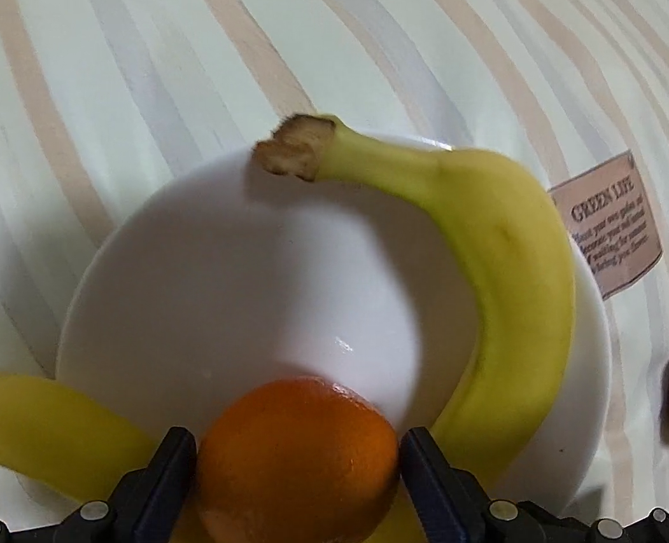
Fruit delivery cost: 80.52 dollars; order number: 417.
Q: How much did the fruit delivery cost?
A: 80.52 dollars
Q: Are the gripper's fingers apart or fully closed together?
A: The fingers are apart, so the gripper is not fully closed.
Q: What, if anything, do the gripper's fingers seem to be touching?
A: They seem to be touching an orange, with one finger on each side of it.
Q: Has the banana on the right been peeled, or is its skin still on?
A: Its skin is still on.
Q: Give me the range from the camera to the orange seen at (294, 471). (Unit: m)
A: 0.080 m
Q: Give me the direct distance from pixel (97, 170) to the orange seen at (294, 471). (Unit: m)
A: 0.117 m
